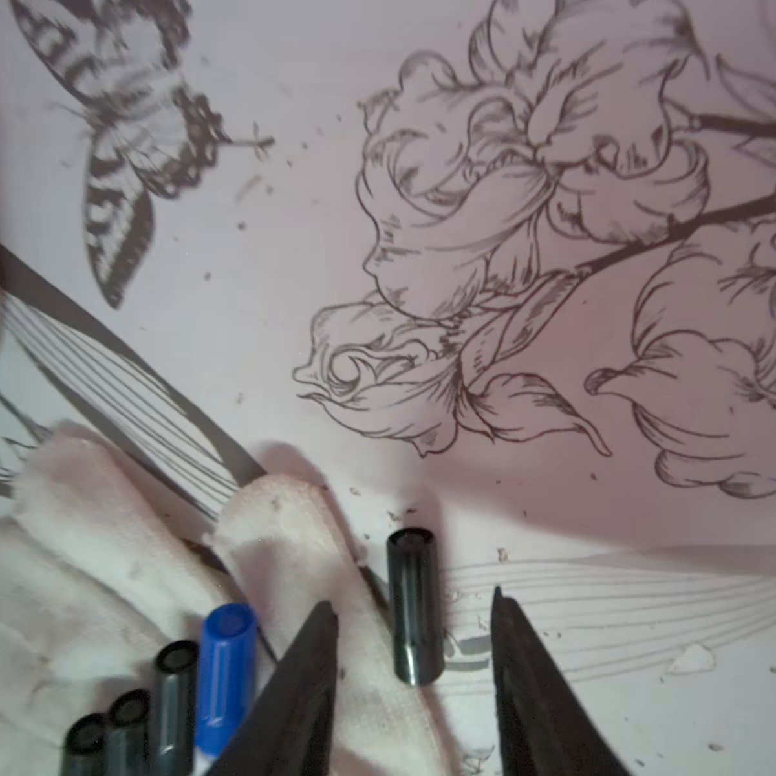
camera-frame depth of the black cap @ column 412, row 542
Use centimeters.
Estimated at 11 cm.

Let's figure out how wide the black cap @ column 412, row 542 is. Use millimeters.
Around 13 mm across.

